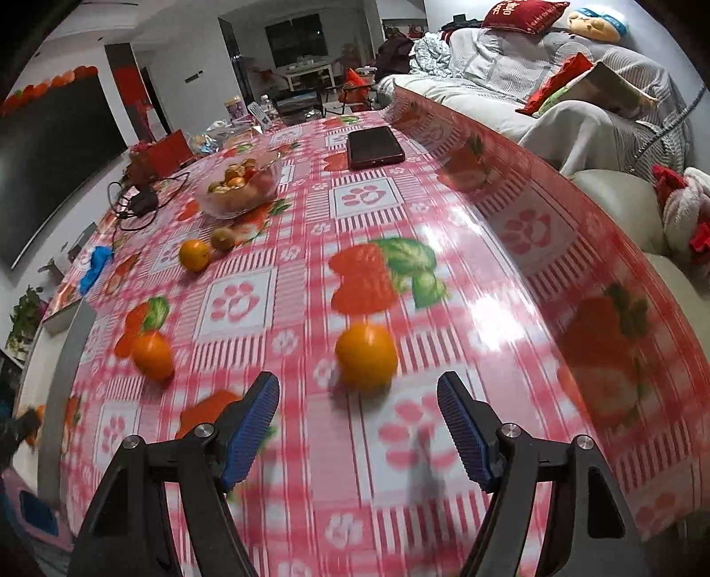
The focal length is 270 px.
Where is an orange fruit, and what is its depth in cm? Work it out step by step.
Pixel: (366, 351)
Endpoints: (359, 323), (375, 391)
Apparent size = √((375 - 359)² + (391 - 323)²) = 70 px
Physical size ≈ 3.8 cm
Distance from the camera = focal length × physical size / apparent size = 270 × 3.8 / 70 = 14.7 cm
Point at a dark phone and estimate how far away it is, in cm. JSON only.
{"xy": [371, 147], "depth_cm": 35.4}
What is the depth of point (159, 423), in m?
0.151
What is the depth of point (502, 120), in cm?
72.1
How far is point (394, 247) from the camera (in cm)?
22.1
